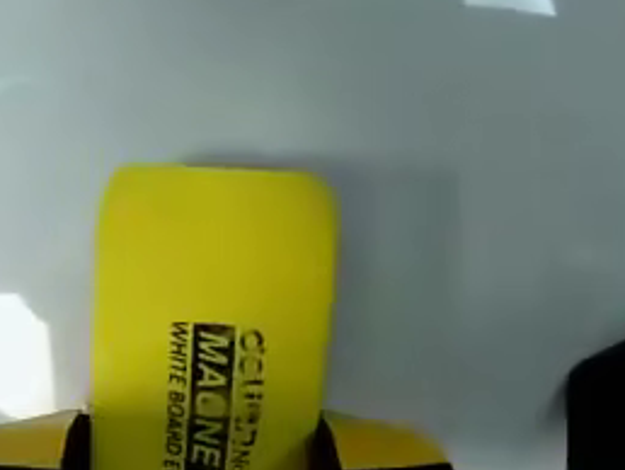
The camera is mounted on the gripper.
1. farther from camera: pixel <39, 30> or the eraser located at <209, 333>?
Farther: pixel <39, 30>
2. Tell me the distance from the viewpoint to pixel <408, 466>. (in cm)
Estimated at 8.4 cm.
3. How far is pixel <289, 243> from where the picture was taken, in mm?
Pixel <289, 243> sits about 98 mm away.
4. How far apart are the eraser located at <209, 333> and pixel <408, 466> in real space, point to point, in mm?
Approximately 45 mm.
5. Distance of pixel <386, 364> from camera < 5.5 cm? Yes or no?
no
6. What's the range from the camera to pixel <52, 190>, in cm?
It's about 12.0 cm away.
